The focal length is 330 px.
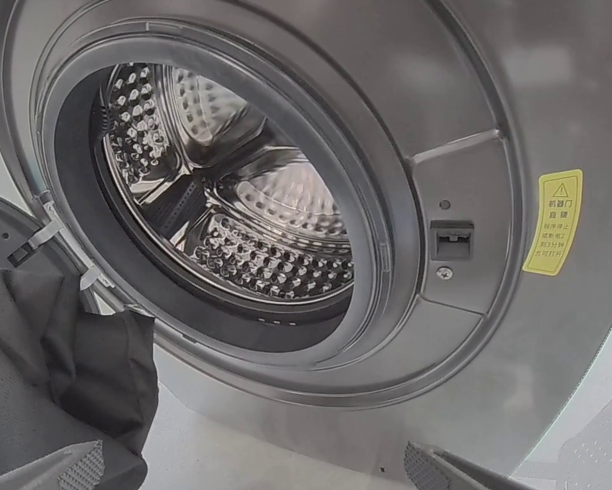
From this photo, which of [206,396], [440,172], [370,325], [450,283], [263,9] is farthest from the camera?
[206,396]

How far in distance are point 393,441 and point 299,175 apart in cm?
39.9

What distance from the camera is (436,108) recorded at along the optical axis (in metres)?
0.129

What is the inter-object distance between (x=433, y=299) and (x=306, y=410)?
0.245m

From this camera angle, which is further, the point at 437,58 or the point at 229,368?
the point at 229,368

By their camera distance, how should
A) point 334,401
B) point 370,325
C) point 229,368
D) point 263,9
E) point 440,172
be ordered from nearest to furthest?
1. point 263,9
2. point 440,172
3. point 370,325
4. point 334,401
5. point 229,368

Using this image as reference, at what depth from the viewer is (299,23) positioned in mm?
125

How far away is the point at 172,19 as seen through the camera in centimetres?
13.5

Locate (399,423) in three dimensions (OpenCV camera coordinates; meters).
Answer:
(0.100, 0.175, 0.299)

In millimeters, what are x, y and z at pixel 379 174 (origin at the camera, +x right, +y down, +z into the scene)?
(36, -34, 159)

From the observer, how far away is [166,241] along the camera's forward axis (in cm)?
40.2

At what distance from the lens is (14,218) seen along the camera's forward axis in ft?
0.883

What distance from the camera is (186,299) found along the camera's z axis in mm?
382

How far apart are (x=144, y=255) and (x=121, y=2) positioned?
0.984 ft

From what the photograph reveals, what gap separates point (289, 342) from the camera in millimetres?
320

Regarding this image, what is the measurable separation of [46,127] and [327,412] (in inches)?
15.50

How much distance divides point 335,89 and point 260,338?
274mm

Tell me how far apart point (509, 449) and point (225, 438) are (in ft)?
1.650

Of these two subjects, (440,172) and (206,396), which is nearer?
(440,172)

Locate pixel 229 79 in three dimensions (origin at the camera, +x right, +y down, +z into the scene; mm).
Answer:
(-34, -80, 146)

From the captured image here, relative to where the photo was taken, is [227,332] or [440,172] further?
[227,332]

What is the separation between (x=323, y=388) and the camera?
0.313 m

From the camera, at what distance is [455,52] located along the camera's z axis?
4.33 inches
